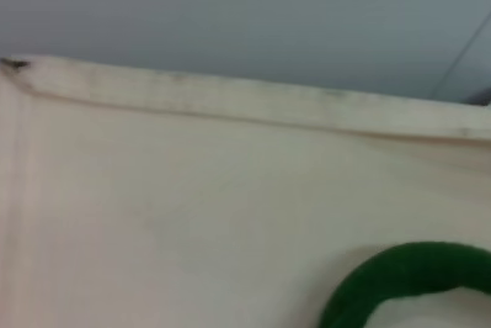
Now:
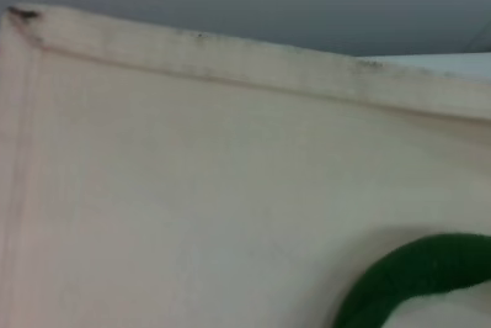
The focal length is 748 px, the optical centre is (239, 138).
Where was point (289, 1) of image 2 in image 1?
[251, 71]
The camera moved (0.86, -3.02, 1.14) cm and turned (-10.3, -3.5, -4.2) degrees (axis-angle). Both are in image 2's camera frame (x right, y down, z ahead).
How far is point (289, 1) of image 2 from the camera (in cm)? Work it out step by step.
Match in image 1: (251, 71)
Lens distortion: small
Corrected for the turn = (251, 71) rotated by (10.3, 3.5, 4.2) degrees = (308, -66)
Disparity in y = -66 - 1 = -67 px
Pixels from centre = -66 - 138 = -204 px
Depth = (focal length · move down - pixels from centre · move ahead) / disparity = (748 · (-3.02) - (-204) · 1.14) / (-67) = (-2258.96 - (-232.56)) / (-67) = -2026.4 / (-67) = 30.2 cm
